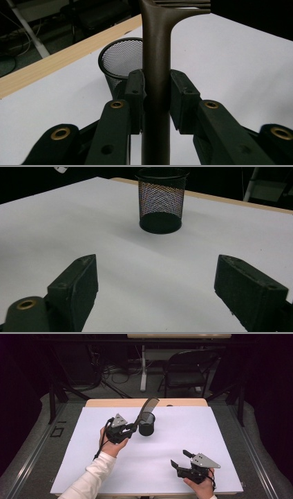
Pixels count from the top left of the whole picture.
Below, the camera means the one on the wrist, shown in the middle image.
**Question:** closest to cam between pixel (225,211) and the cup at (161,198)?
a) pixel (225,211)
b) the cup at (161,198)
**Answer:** b)

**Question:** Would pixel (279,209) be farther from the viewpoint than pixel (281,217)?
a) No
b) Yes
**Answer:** b)

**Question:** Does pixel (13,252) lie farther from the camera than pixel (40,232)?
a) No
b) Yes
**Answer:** a)

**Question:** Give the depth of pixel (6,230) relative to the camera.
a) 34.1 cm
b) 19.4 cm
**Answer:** a)

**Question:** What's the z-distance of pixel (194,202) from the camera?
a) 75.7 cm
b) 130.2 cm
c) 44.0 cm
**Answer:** c)

